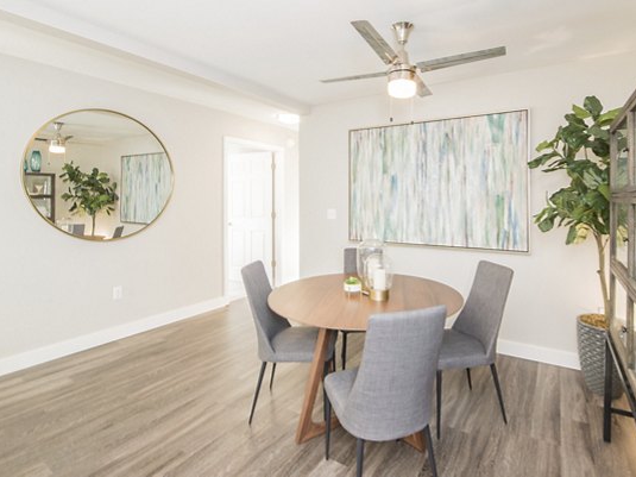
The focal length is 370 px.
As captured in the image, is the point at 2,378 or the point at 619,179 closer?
the point at 619,179

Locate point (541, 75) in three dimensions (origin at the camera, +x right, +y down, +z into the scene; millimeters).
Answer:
(1822, -1326, 2951)

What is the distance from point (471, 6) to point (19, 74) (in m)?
3.29

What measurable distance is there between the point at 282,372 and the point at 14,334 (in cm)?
213

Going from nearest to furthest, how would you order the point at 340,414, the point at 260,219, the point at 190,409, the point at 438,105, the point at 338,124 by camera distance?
the point at 340,414, the point at 190,409, the point at 438,105, the point at 338,124, the point at 260,219

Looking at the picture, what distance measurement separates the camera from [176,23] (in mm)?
2386

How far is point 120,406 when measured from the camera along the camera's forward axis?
8.03 feet

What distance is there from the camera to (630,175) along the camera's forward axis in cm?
156

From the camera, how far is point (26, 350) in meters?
3.07

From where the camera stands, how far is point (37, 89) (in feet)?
10.0

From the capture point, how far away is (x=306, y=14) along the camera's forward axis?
2.24m

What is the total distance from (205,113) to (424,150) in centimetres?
260

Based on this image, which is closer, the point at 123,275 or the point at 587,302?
the point at 587,302

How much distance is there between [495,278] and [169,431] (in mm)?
2120

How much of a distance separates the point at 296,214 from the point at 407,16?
388cm

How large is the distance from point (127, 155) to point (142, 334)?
1.79 metres

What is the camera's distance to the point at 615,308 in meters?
1.97

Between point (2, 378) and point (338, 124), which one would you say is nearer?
point (2, 378)

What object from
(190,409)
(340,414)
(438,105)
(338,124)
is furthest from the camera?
(338,124)

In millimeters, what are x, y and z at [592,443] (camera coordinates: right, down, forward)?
(1502, 1118, 1969)

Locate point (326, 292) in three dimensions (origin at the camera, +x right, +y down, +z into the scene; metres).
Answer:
(0.06, 0.34, 2.37)

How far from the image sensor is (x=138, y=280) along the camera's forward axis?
387cm

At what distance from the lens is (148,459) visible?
1.93 meters
